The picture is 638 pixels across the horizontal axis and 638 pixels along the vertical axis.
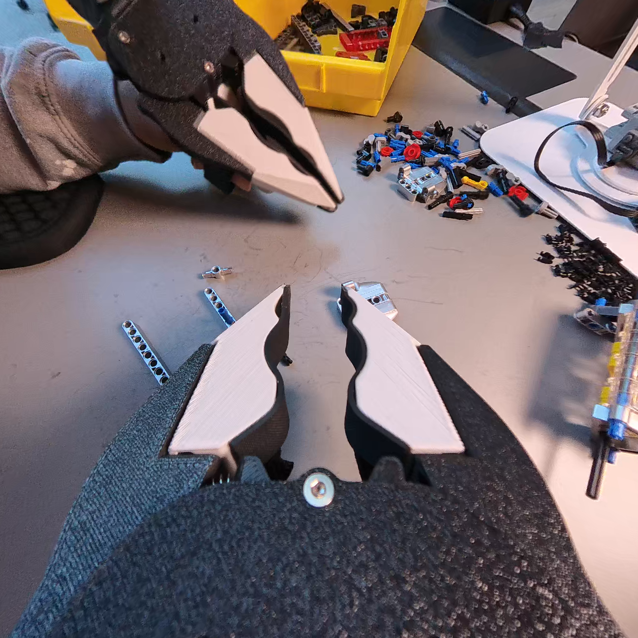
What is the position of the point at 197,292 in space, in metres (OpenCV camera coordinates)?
(-0.098, -0.022, 0.216)

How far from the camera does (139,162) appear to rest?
28.9cm

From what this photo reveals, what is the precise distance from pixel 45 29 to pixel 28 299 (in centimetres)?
63.0

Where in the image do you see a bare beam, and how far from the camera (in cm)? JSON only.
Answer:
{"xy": [145, 352], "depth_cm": 18.7}

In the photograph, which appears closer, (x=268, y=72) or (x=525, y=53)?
(x=268, y=72)

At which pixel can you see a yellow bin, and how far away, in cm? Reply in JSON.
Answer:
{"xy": [345, 79], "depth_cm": 26.7}

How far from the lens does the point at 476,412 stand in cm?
7.2

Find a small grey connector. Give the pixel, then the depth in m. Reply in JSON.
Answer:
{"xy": [217, 272], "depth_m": 0.214}

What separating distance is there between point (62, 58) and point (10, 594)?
34.2 cm

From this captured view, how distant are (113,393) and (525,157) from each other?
406 mm

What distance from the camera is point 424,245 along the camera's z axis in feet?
0.740

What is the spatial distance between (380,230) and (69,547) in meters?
0.242

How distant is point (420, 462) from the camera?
0.061 m

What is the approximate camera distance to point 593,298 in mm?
195

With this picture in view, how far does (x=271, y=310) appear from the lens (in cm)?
11.4

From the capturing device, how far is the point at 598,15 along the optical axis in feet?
4.593

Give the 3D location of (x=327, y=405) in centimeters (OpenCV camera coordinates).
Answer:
(0.6, 5.6, 17.4)

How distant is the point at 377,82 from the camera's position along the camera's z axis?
260 millimetres

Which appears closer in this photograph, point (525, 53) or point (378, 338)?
point (378, 338)
